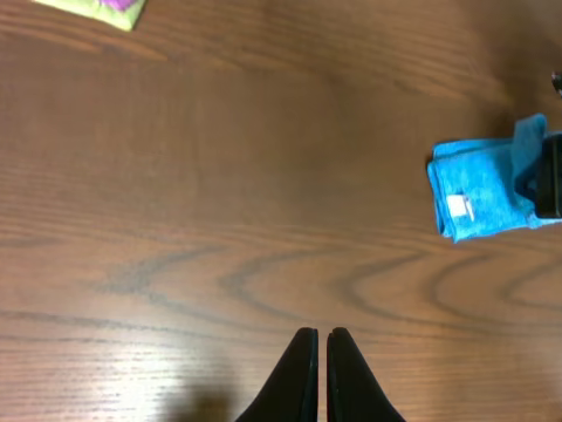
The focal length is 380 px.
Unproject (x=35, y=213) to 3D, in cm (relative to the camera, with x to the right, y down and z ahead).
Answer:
(-21.4, 0.3, 35.6)

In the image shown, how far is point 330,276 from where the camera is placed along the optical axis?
0.38m

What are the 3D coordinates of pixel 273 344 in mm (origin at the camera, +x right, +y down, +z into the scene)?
(-7, 129, 370)

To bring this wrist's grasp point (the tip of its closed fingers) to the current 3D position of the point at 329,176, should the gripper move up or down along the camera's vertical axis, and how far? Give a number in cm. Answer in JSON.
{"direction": "up", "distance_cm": 7.0}

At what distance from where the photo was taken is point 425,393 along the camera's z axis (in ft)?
1.26

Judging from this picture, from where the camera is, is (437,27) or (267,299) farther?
(437,27)

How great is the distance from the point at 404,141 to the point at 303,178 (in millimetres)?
123

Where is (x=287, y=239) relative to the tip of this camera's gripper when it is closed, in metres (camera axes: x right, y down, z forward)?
(-0.002, -0.005, 0.287)

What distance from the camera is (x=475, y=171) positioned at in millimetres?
394

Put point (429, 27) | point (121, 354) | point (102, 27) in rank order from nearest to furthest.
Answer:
1. point (121, 354)
2. point (102, 27)
3. point (429, 27)

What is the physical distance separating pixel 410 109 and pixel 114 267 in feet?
1.12

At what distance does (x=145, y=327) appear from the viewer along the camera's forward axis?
35.7 centimetres

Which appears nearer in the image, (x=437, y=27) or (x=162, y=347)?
(x=162, y=347)

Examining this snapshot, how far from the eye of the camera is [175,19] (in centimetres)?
39.1

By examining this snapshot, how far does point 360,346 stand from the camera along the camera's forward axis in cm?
38.0

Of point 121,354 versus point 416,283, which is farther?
point 416,283

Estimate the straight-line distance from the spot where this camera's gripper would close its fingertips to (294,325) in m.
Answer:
0.29

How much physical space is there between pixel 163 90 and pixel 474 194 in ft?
1.10

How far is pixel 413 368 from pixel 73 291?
33.6cm

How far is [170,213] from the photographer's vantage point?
371 millimetres

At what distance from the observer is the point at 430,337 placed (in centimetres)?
39.1

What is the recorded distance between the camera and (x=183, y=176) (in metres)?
0.38

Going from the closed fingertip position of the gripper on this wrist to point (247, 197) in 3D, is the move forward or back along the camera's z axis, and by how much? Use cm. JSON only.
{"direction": "forward", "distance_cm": 28.7}

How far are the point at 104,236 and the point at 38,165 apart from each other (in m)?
0.09

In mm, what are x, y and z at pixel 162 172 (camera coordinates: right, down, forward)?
(-111, -36, 374)

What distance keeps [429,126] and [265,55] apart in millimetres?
196

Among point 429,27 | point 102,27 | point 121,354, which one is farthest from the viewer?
point 429,27
